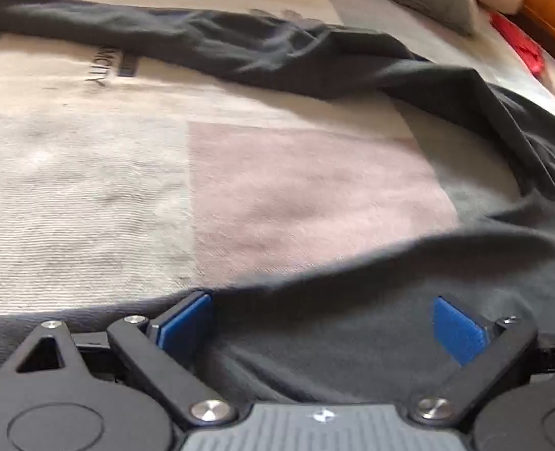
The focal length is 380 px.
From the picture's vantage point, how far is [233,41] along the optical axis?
278 millimetres

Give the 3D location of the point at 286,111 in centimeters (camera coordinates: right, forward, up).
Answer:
(0.6, 26.3, 8.1)

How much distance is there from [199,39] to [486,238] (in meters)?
0.25

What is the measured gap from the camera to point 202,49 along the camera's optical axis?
265 mm

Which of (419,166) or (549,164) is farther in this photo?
(549,164)

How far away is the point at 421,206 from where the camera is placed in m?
0.24

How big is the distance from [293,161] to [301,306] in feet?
0.34

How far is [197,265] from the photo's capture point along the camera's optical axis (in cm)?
17.3

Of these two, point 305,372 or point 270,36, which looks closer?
point 305,372

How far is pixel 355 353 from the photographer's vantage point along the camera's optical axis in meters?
0.16

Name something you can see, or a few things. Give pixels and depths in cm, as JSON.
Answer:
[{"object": "patterned bed sheet", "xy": [122, 169], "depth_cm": 19.4}]

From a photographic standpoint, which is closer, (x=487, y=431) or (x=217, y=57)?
(x=487, y=431)

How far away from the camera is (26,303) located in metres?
0.14

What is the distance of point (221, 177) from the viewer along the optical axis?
0.686 ft

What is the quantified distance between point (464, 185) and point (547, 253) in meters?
0.09

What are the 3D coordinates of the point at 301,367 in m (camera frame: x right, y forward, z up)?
(0.009, 0.151, -0.059)

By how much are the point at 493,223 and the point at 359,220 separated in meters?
0.10

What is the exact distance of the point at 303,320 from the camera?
6.31 inches
